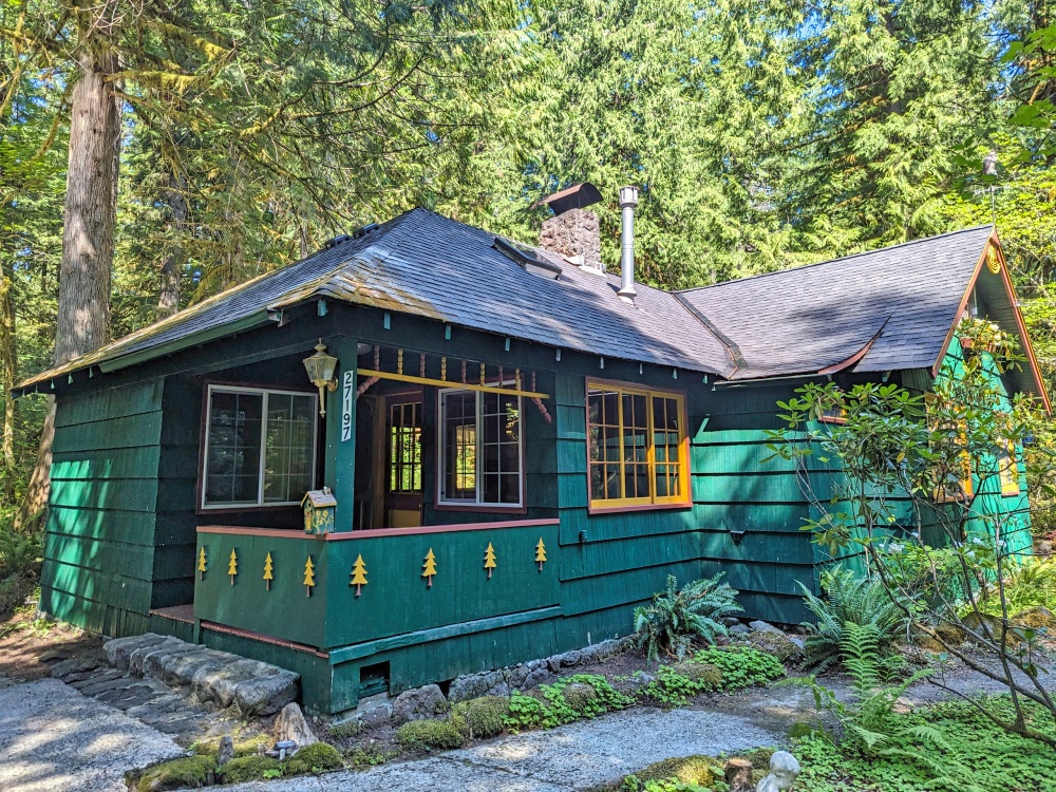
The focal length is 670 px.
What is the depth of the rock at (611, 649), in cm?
653.1
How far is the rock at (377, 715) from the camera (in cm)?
458.6
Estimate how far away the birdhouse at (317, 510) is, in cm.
448.4
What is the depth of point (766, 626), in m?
7.076
